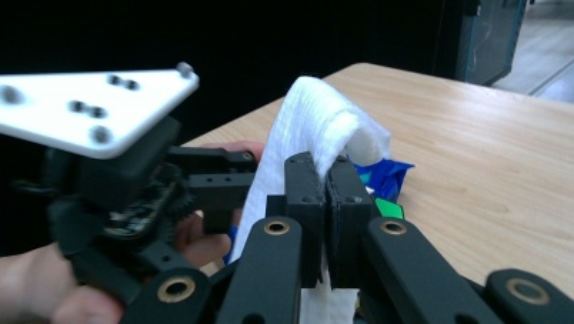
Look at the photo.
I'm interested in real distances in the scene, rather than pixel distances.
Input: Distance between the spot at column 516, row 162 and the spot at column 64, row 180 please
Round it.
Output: ~0.4 meters.
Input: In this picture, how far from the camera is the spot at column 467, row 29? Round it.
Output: ~1.3 meters.
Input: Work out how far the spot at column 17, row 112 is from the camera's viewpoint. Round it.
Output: ~0.1 meters.
